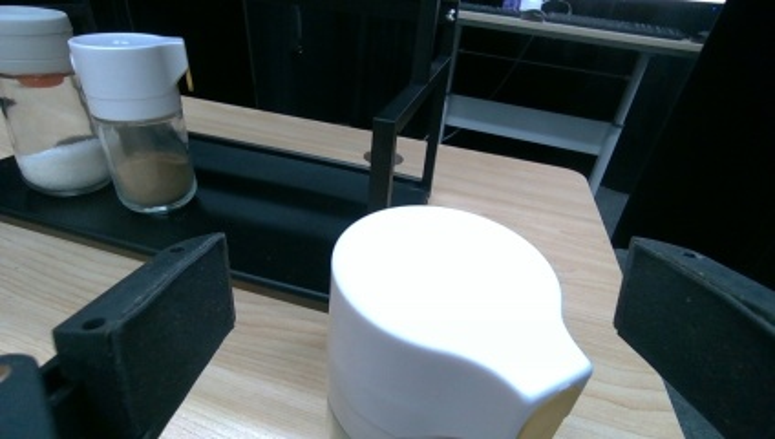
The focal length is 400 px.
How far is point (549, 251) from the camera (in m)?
0.349
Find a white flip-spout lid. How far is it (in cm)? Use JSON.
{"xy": [130, 66], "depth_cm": 25.9}
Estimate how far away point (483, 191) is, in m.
0.443
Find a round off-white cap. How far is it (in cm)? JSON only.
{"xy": [35, 30], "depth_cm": 27.0}
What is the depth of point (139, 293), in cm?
6.3
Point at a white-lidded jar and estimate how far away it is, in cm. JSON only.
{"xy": [55, 141], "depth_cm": 30.7}
